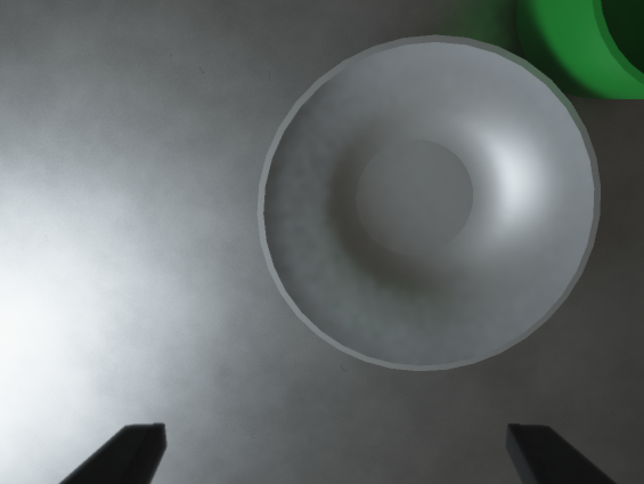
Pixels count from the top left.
At what distance from the camera does the bowl located at 429,202 appear in cm? Answer in JSON.
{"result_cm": 31.6}
At what distance from the camera does the spot at pixel 528,87 appear in cm? Answer in JSON.
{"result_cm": 26.7}
At what distance from the camera does the spot at pixel 137,65 appear in cm? Answer in JSON.
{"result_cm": 30.7}
At what distance from the camera does the spot at pixel 172,466 appear in cm? Answer in JSON.
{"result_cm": 36.6}
At what distance from the camera does the spot at pixel 482,186 appear in cm? Answer in JSON.
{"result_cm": 31.2}
At what distance from the camera does the spot at pixel 107,14 appear in cm? Answer in JSON.
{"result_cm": 30.1}
What's the depth of the spot at pixel 538,175 in this frame in cm? Answer in JSON.
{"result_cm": 29.5}
Estimate the camera's range to the spot at pixel 258,390. In cm, please. Answer in JSON.
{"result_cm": 35.1}
